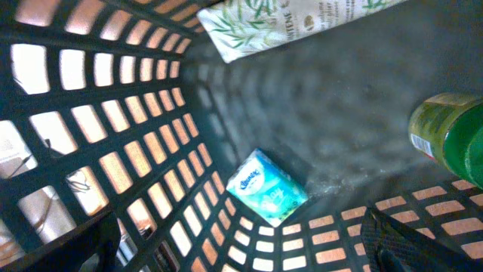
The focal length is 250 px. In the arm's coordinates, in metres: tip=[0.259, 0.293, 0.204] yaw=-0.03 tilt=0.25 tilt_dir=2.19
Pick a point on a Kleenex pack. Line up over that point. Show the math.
Kleenex pack: at (262, 185)
Where the gripper would land: (266, 125)
Gap right in the picture ≈ 0.000 m
Gap up in the picture ≈ -0.058 m
Picture right, in the arm's axes = (cos(yaw), sin(yaw)) = (cos(-0.03), sin(-0.03)) = (1.000, -0.030)
Picture up, in the arm's axes = (-sin(yaw), cos(yaw)) = (0.030, 1.000)
Move = gap right × picture right + gap up × picture up = 0.000 × (1.000, -0.030) + (-0.058) × (0.030, 1.000) = (-0.002, -0.058) m
Target = tip + move = (0.259, 0.293) + (-0.002, -0.058) = (0.257, 0.235) m
Length of the move = √((-0.002)² + (-0.058)²) = 0.058 m
Lined up to begin with (within 0.02 m)? 0.058 ≥ 0.02, so no
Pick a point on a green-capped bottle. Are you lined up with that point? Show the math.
Green-capped bottle: at (447, 118)
Where the gripper would land: (266, 125)
Gap right in the picture ≈ 0.147 m
Gap up in the picture ≈ 0.023 m
Picture right, in the arm's axes = (cos(yaw), sin(yaw)) = (cos(-0.03), sin(-0.03)) = (1.000, -0.030)
Picture up, in the arm's axes = (-sin(yaw), cos(yaw)) = (0.030, 1.000)
Move = gap right × picture right + gap up × picture up = 0.147 × (1.000, -0.030) + 0.023 × (0.030, 1.000) = (0.148, 0.019) m
Target = tip + move = (0.259, 0.293) + (0.148, 0.019) = (0.407, 0.312) m
Length of the move = √(0.148² + 0.019²) = 0.149 m
Lined up (within 0.02 m)? 0.149 ≥ 0.02, so no
